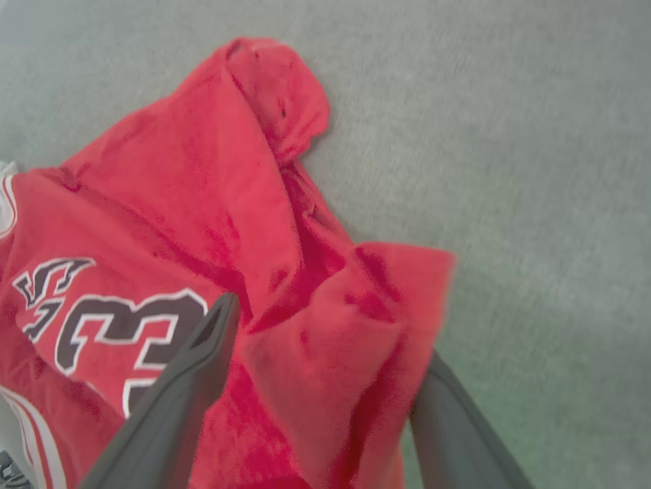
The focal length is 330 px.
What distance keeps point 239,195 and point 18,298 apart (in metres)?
0.17

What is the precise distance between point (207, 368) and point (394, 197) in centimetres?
12.8

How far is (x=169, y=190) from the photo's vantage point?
18.5cm

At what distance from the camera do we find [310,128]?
17.7cm

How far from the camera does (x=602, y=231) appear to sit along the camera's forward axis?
0.493 ft

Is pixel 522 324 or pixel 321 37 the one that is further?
pixel 321 37

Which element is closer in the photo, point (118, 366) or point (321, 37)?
point (118, 366)

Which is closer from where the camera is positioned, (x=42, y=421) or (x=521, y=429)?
(x=521, y=429)

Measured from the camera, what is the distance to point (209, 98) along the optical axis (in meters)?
0.18

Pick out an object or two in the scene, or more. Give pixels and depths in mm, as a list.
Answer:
- red garment (170, 184): 186 mm

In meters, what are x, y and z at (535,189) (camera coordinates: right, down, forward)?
(0.096, -0.025, 0.161)

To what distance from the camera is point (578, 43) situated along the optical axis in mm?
180

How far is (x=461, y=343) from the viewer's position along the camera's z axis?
5.95 inches

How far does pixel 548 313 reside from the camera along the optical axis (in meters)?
0.15

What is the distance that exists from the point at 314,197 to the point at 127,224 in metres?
0.11

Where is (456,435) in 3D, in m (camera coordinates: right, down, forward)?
(0.025, 0.036, 0.066)

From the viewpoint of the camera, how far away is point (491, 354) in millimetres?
147
